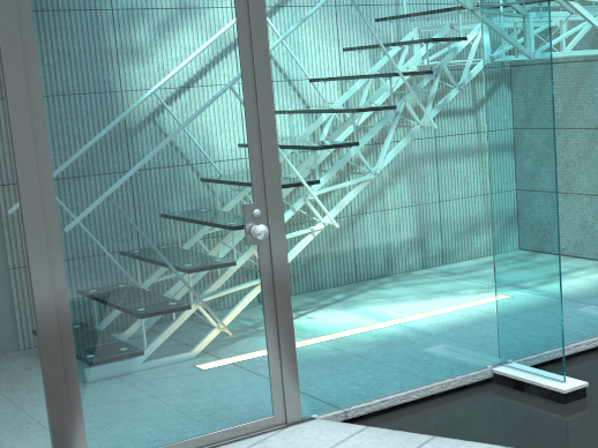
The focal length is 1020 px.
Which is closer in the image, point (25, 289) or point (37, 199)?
point (37, 199)

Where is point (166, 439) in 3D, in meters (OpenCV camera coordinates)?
(-0.43, 0.71, 3.43)

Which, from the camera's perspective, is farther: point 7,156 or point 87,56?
point 7,156

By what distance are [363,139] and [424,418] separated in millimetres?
1054

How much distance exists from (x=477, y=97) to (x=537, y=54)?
35 centimetres

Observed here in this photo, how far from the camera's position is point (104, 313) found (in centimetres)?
329

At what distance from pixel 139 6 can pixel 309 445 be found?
152 cm

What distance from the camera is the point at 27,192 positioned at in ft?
10.3

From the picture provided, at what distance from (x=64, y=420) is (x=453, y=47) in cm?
194

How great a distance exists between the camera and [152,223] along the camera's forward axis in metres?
3.35

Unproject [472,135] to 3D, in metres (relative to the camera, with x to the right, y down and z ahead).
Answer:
(0.68, -0.35, 3.97)

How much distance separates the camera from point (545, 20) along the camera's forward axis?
3638 millimetres

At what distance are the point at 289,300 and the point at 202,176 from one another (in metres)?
0.54

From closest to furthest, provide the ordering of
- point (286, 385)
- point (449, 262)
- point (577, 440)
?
point (577, 440) < point (286, 385) < point (449, 262)

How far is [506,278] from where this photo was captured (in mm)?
4019

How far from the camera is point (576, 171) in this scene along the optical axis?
427cm

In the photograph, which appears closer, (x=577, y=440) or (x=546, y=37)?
(x=577, y=440)

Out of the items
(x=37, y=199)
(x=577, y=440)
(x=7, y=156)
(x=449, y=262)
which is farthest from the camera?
(x=7, y=156)

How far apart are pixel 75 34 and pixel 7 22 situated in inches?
7.9

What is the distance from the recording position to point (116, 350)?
3.32 metres

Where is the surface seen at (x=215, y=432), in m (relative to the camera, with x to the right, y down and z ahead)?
(-0.28, 0.71, 3.51)

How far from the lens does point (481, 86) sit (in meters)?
3.97

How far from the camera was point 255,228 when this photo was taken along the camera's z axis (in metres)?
3.50
